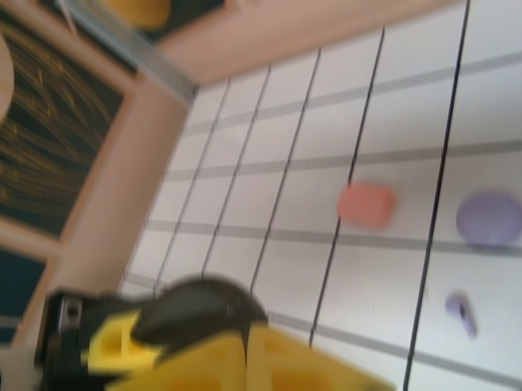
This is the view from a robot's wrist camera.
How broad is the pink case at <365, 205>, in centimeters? about 6.0 centimetres
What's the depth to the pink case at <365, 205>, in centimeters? about 39.3 centimetres
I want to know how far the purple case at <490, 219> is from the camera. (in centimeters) about 31.0 centimetres
